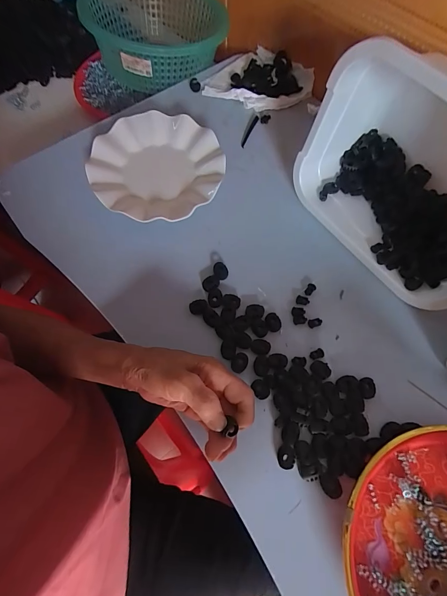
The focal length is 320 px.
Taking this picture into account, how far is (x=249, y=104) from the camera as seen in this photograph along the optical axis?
1.666ft

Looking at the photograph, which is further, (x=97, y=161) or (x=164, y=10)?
(x=164, y=10)

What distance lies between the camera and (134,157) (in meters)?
0.470

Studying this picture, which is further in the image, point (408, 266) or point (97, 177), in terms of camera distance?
point (97, 177)

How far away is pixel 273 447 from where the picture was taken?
0.322 meters

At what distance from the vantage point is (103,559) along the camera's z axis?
35.3 cm

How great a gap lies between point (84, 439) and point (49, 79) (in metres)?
0.723

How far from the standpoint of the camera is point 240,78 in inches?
21.21

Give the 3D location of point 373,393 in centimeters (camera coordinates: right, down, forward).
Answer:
(16.0, 10.2, 33.8)

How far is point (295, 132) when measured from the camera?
0.481 meters

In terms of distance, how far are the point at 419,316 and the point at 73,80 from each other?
770mm

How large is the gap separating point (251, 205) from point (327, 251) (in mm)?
121

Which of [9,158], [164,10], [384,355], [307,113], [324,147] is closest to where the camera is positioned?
[384,355]

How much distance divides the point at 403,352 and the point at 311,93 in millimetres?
433

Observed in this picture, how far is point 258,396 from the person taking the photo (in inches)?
13.37

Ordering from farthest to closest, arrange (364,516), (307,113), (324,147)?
(307,113), (324,147), (364,516)

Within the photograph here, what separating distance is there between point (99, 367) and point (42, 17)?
0.871 m

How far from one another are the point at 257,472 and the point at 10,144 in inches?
27.22

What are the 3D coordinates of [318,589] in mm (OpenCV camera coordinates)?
(81, 250, 271)

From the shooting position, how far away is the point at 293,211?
43.6 cm

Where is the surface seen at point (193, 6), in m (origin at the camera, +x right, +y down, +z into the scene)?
(-0.058, -0.562, 0.608)

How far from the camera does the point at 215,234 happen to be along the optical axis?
1.390 ft

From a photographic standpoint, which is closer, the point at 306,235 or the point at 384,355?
the point at 384,355
